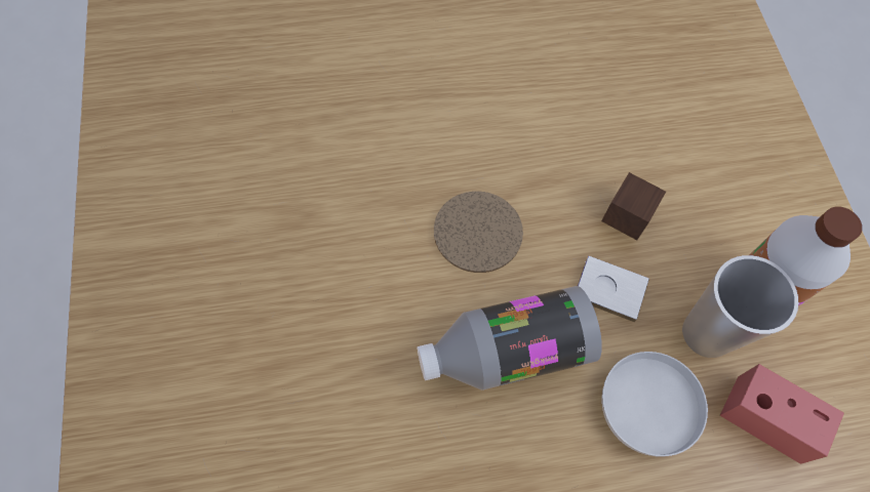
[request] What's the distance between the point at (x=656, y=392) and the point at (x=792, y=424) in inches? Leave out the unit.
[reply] 4.4
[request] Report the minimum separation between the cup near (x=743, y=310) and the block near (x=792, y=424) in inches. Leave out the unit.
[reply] 0.7
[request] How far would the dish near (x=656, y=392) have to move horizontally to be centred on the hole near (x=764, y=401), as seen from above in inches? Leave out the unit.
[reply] 3.3
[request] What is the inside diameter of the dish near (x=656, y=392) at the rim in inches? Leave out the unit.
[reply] 3.6
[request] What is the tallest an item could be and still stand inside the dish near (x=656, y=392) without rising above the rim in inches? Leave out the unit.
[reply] 0.5
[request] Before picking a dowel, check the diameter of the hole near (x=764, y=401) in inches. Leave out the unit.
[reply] 0.5
